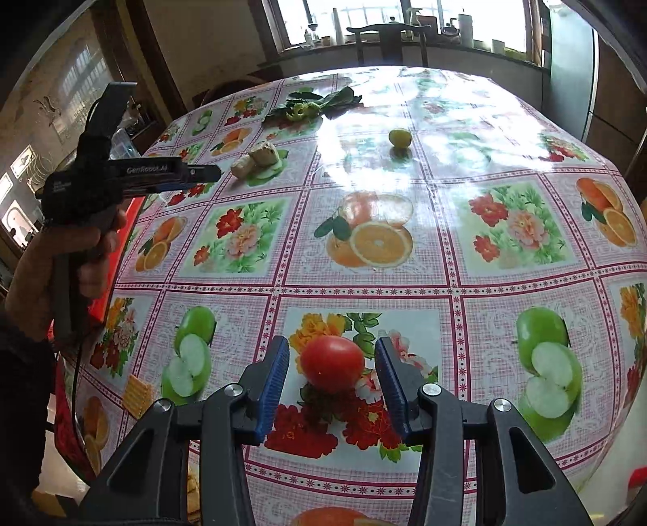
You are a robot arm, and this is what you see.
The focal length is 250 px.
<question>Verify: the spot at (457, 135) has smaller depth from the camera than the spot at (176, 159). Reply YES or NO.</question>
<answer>NO.</answer>
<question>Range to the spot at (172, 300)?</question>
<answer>0.193 meters.</answer>
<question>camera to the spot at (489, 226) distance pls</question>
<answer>0.167 meters.</answer>
